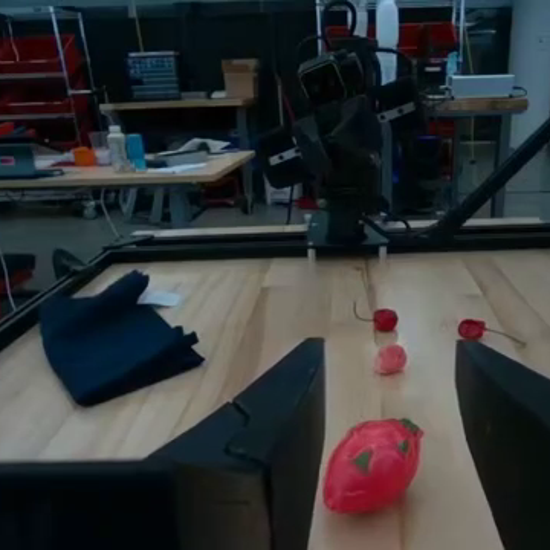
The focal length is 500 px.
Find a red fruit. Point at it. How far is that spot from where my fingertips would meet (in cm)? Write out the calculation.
Where the fingertips would meet: pixel (393, 366), depth ≈ 11.0 cm
Red fruit: pixel (372, 465), depth ≈ 28.4 cm
Ahead = object depth - fingertip depth = 28.4 - 11.0 = 17.4 cm
Right of the fingertips ≈ 0.4 cm
Down from the fingertips ≈ 8.7 cm
Total distance = √(ahead² + right² + down²) = √(17.4² + 0.4² + 8.7²) = 19.5 cm
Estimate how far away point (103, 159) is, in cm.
226.5
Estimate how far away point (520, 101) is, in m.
2.42
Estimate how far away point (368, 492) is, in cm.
28.0
